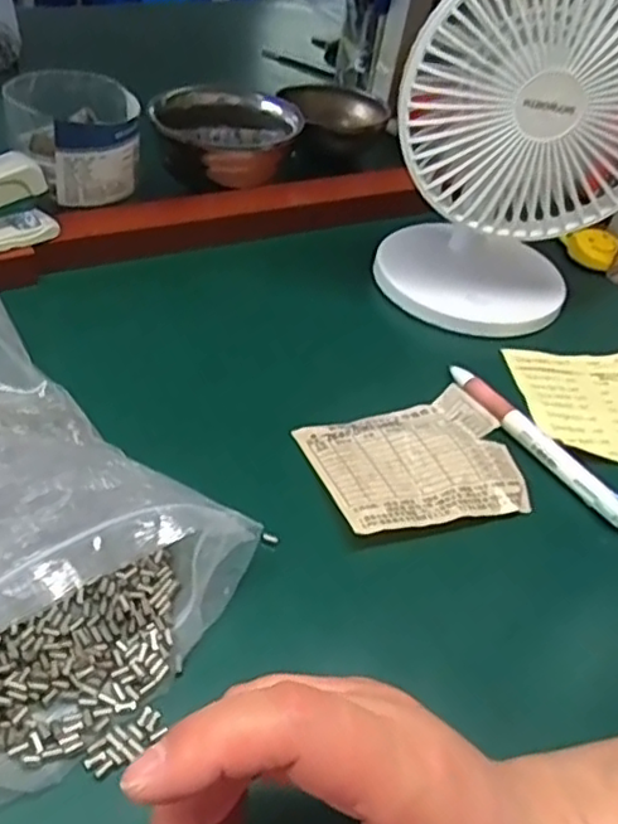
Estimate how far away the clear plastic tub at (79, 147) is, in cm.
57.4
